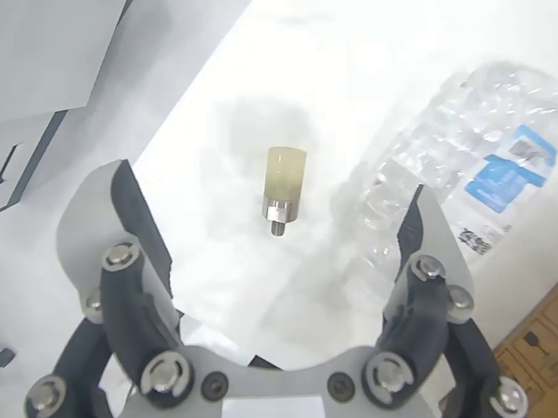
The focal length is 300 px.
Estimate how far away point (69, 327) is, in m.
0.969
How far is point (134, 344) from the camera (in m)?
0.067
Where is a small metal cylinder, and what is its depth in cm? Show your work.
Position in the image: (284, 161)
Edges: (276, 236), (288, 147)
Apparent span = √((288 − 276)² + (236 − 147)²) = 90 px
Physical span ≈ 6.1 cm
Distance = focal length × physical span / apparent span = 300 × 6.1 / 90 = 20.3 cm
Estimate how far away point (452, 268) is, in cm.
9.1
